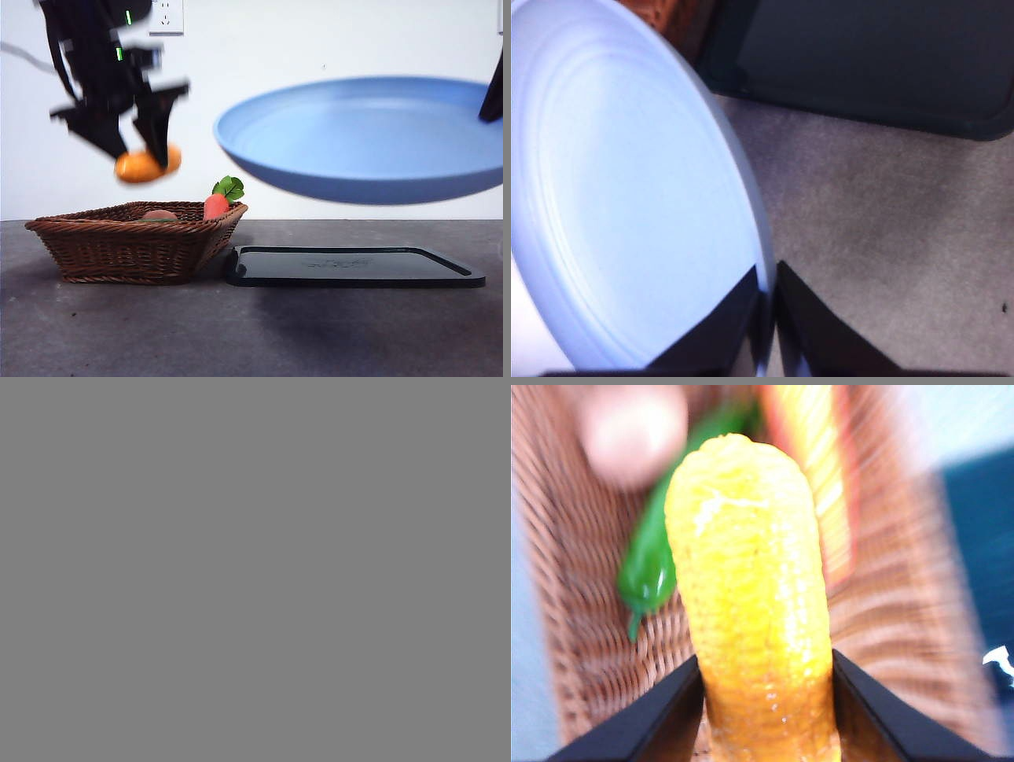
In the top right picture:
- far object the blue plate located at (629,195) vs the point at (970,110): point at (970,110)
- farthest of the point at (760,136) and the point at (830,328): point at (760,136)
- depth at the point at (901,101) (cm): 25.9
- the point at (677,228) depth (cm): 14.5
- farther target (the point at (665,43), the point at (652,87)): point at (652,87)
